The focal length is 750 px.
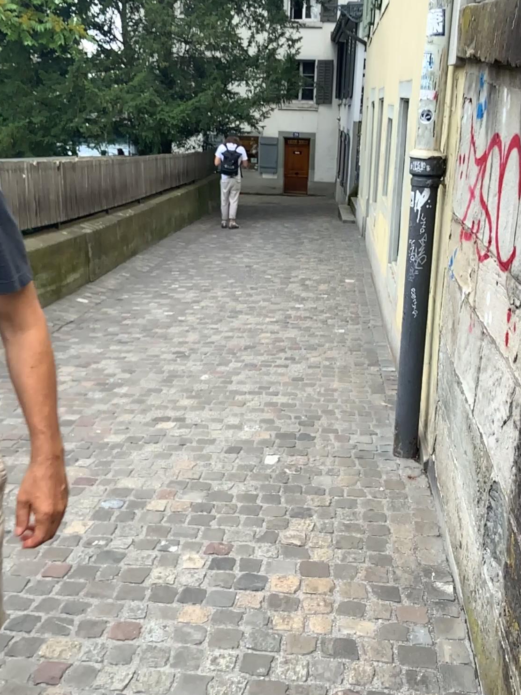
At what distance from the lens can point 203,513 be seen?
294 centimetres

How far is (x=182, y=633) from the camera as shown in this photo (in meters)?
2.21

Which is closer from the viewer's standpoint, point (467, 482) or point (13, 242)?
point (13, 242)

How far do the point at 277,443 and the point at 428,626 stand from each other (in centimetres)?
148

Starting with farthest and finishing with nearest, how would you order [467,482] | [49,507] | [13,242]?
[467,482] → [49,507] → [13,242]

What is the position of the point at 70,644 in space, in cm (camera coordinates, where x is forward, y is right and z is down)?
(216, -54, 85)

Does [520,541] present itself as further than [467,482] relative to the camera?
No

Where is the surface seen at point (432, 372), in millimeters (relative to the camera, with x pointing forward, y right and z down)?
(3029, 699, 104)

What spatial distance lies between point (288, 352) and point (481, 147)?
9.58ft

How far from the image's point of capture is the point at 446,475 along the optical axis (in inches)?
107

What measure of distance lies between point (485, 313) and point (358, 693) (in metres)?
1.05

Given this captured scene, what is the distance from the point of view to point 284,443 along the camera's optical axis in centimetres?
361

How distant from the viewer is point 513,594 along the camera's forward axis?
1620 millimetres

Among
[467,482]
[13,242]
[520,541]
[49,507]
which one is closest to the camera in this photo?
[13,242]

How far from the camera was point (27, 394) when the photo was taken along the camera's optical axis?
135 centimetres

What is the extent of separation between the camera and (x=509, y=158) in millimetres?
1844

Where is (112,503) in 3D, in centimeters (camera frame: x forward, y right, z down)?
(303, -59, 63)

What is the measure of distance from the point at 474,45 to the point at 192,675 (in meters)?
2.04

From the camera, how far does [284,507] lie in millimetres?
3000

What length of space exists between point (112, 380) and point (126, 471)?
1.20m

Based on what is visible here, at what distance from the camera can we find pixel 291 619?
2.27 metres

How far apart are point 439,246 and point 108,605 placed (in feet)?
5.93
